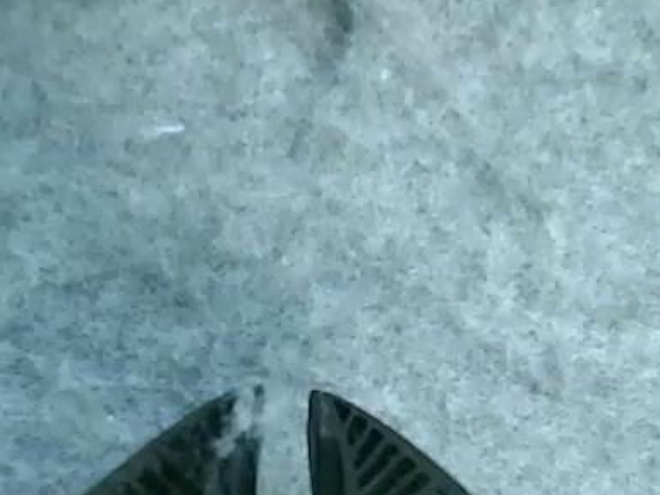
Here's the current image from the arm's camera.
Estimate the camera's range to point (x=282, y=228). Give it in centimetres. 13.4 centimetres.
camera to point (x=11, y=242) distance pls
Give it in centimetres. 12.8 centimetres.
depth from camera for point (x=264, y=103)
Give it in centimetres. 13.7 centimetres.
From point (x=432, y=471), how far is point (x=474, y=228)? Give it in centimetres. 5.0 centimetres.
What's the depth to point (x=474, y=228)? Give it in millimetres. 137 millimetres.
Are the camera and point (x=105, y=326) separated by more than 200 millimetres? No.
